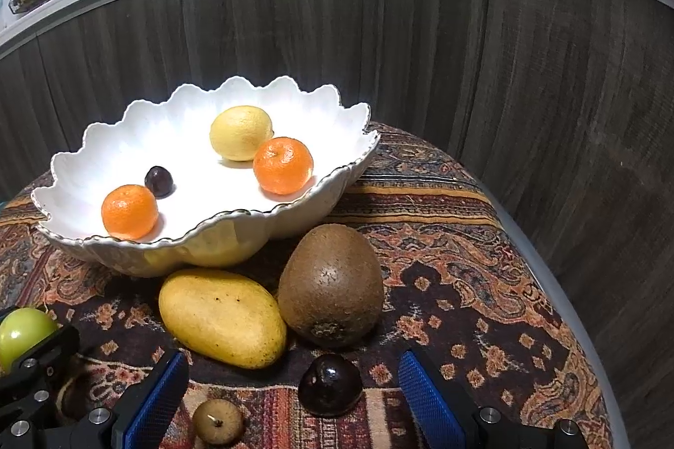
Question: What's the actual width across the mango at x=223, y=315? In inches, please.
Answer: 1.8in.

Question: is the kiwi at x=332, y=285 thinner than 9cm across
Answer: Yes.

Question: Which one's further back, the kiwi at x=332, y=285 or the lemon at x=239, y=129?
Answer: The lemon.

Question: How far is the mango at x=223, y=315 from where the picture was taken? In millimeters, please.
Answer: 144mm.

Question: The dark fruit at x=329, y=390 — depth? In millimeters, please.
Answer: 128mm.

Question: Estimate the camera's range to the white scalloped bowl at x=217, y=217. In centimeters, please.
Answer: 13.0cm.

